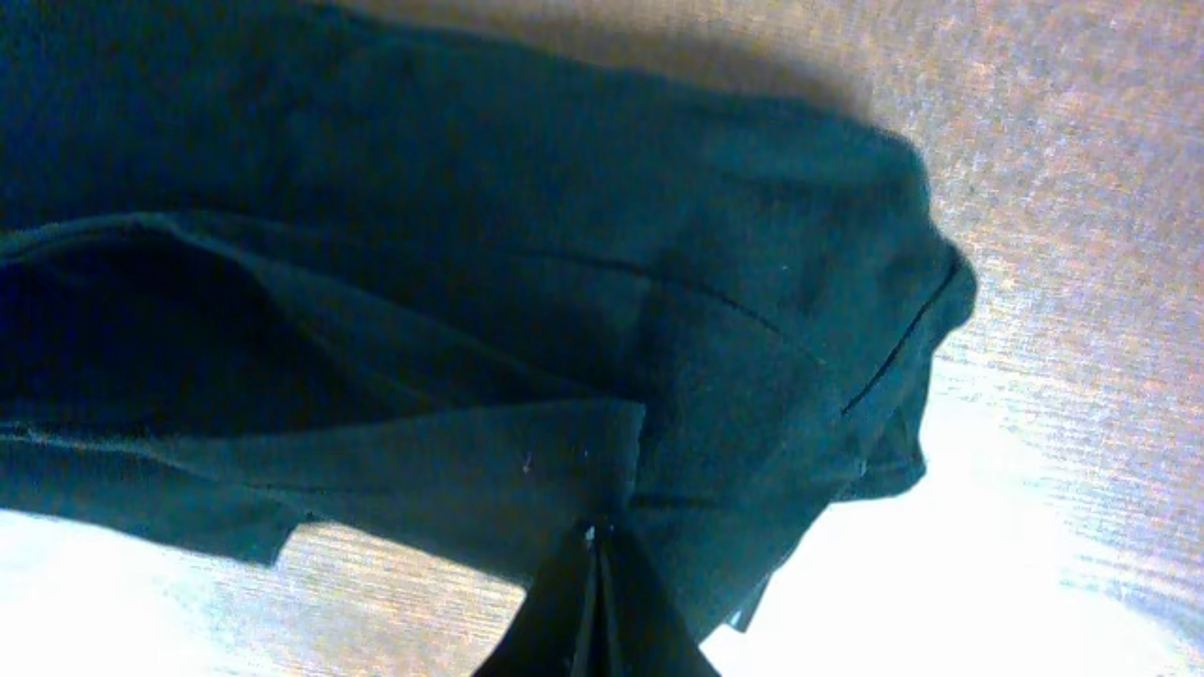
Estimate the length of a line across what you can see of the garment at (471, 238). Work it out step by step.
Real size ≈ 13.7 cm
Edges: (420, 545), (505, 43)
Size in the image = sqrt((505 - 420)^2 + (545 - 43)^2) = 509 px
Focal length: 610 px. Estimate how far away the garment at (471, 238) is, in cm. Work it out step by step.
Depth = focal length * real size / size in the image = 610 * 13.7 / 509 = 16.4 cm
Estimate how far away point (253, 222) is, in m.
0.160
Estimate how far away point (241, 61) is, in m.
0.152
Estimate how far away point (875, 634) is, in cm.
17.8
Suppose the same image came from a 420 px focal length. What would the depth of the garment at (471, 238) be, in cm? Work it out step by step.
Depth = focal length * real size / size in the image = 420 * 13.7 / 509 = 11.3 cm
